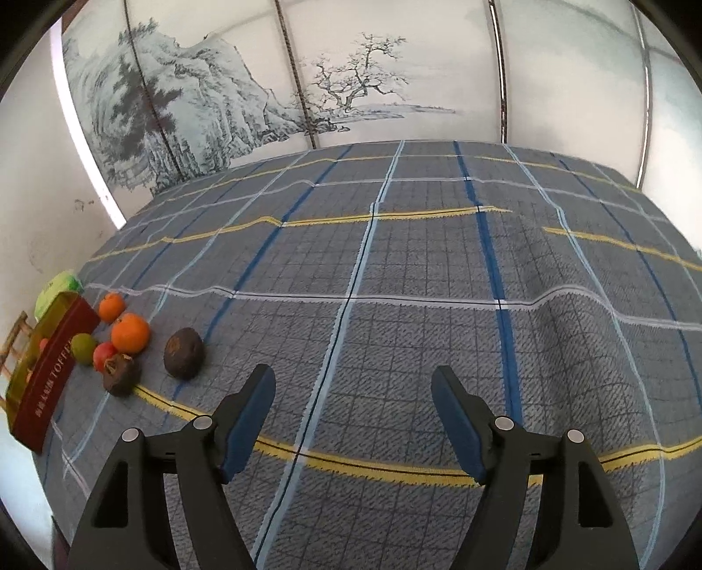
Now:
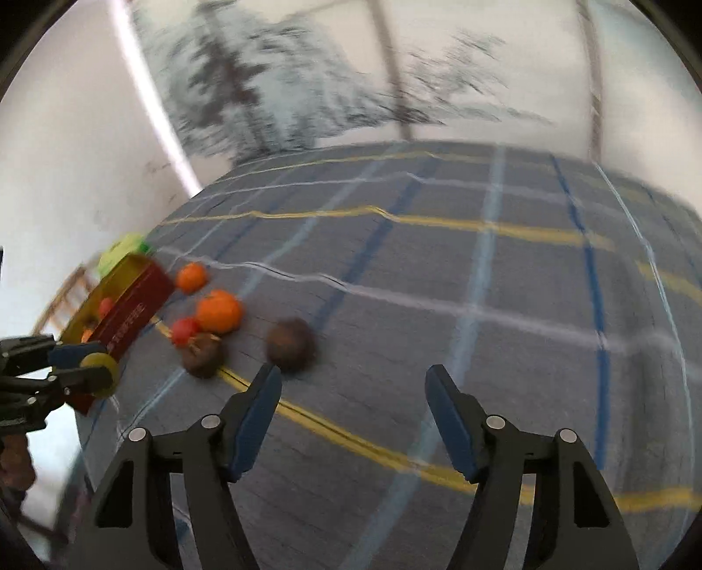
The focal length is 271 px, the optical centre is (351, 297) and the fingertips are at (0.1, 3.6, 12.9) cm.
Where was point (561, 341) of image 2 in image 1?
[452, 313]
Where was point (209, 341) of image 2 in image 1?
[122, 361]
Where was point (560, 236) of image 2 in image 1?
[452, 214]
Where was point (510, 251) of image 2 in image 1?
[397, 235]
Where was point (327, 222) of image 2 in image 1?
[225, 237]
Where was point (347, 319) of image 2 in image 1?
[233, 324]
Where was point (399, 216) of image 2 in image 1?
[288, 221]
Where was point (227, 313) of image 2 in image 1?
[134, 333]
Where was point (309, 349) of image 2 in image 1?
[200, 355]
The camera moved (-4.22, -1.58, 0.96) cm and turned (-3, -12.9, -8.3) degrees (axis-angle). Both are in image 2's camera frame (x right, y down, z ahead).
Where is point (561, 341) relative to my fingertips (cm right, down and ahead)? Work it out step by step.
In image 1: (452, 313)
Lens distortion: too large to triangulate
Depth ≈ 13.7 cm
Right of the camera ≈ 13.9 cm
Down from the camera ≈ 2.9 cm
Offset = (right, down, depth) − fingertips = (13.9, 2.9, 13.7) − (0.1, 3.6, 12.9) = (13.8, -0.7, 0.8) cm
Between the fingers? no
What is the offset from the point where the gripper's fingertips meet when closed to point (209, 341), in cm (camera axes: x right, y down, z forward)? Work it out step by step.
In image 1: (122, 361)
Lens distortion: too large to triangulate
Depth ≈ 18.8 cm
Right of the camera ≈ -11.0 cm
Down from the camera ≈ 3.4 cm
Offset = (right, down, depth) − fingertips = (-11.0, 3.4, 18.8) − (0.1, 3.6, 12.9) = (-11.1, -0.2, 5.9) cm
Between the fingers? no
